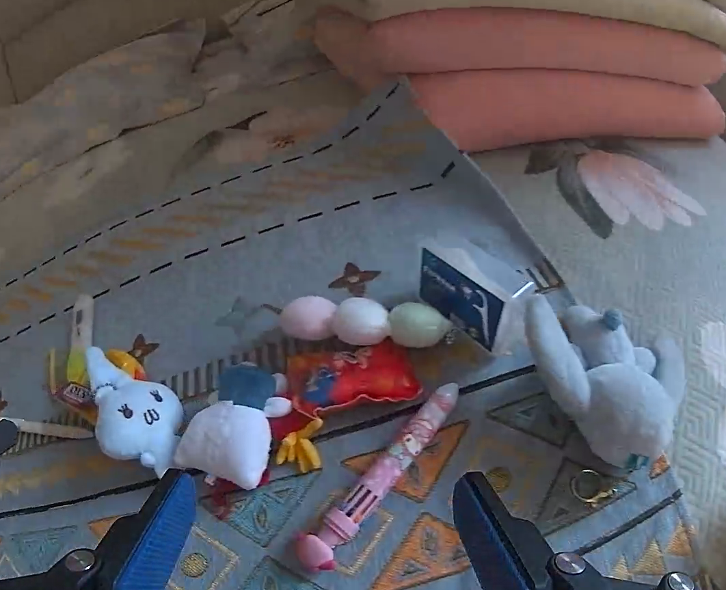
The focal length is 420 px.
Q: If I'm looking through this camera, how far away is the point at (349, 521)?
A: ~20.7 cm
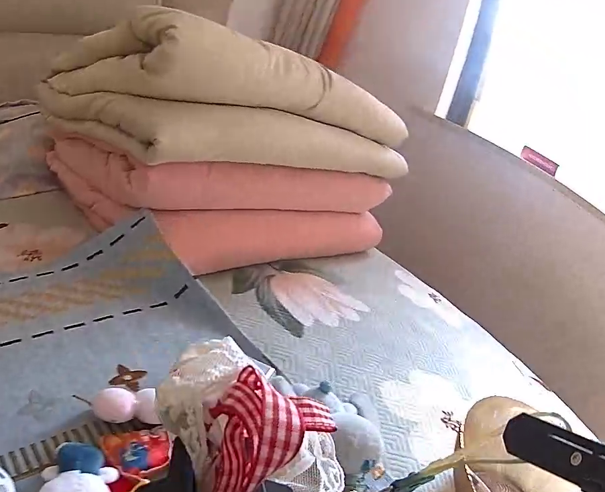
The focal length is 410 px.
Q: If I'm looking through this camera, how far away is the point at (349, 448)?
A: ~33.3 cm
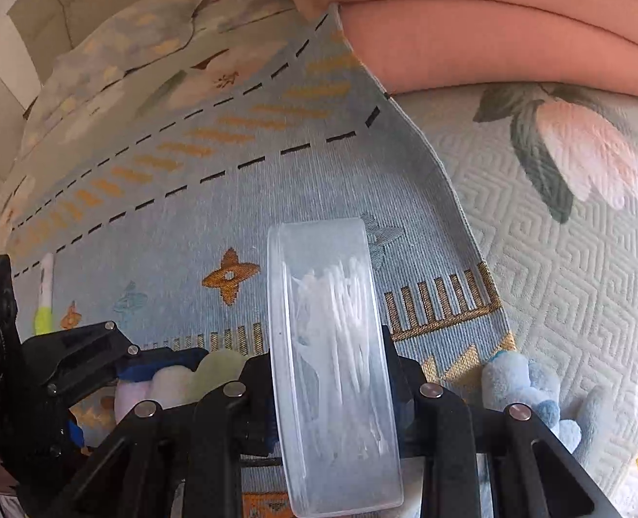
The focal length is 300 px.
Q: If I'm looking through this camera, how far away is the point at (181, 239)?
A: ~23.4 cm
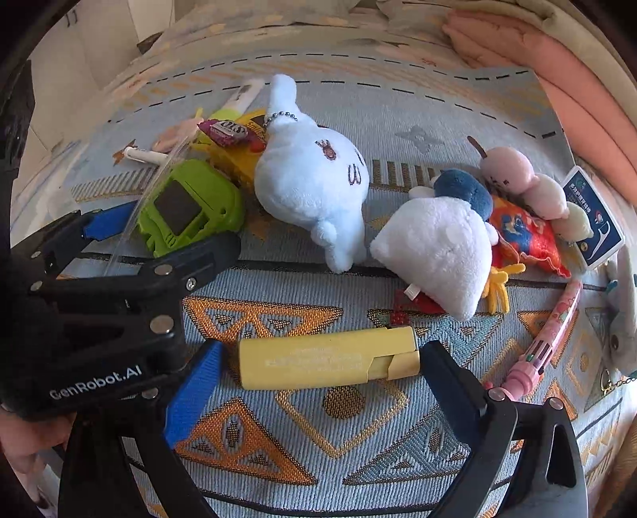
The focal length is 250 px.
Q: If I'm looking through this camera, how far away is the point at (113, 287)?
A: ~6.7 cm
